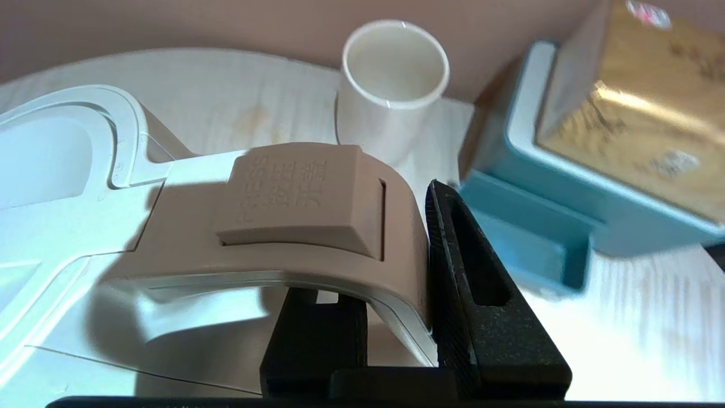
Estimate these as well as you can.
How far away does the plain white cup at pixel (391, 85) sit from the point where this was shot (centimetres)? about 29.4 centimetres
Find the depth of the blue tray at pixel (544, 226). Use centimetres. about 29.8 centimetres
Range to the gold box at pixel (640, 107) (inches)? about 7.6 inches
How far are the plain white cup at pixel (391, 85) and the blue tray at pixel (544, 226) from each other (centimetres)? about 17.0 centimetres
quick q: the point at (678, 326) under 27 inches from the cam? yes
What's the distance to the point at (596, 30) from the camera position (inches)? about 8.9 inches
